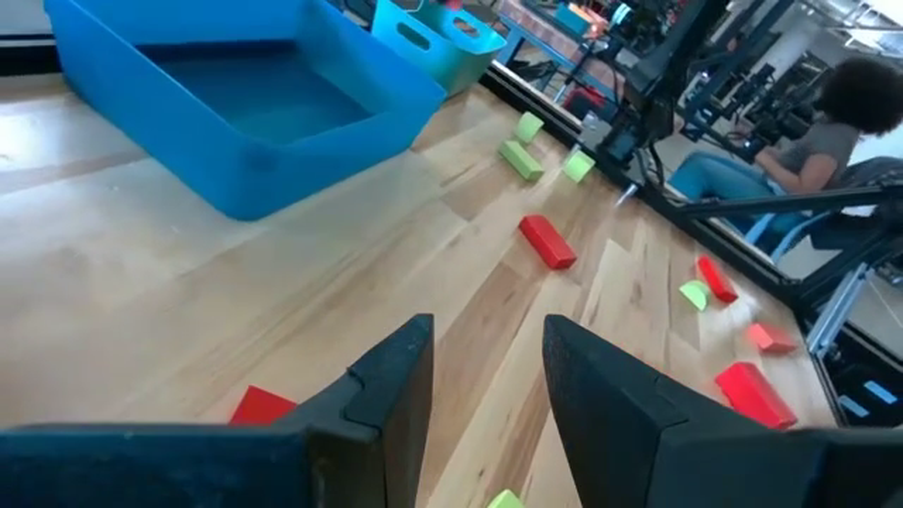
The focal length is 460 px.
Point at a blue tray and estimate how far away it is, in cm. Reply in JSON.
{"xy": [256, 91], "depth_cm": 41.1}
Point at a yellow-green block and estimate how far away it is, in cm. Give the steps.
Position in the image: (515, 154)
Edges: (503, 142), (538, 177)
Apparent span = √((538 − 503)² + (177 − 142)²) = 49 px
True span ≈ 6.4 cm
Distance = focal length × true span / apparent span = 460 × 6.4 / 49 = 60.1 cm
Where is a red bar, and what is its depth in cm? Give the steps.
Position in the image: (556, 253)
Edges: (527, 216), (568, 267)
Apparent span = √((568 − 527)² + (267 − 216)²) = 65 px
True span ≈ 6.5 cm
Distance = focal length × true span / apparent span = 460 × 6.5 / 65 = 46.0 cm
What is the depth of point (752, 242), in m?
0.76
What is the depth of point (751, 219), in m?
0.69
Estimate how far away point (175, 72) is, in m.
0.37
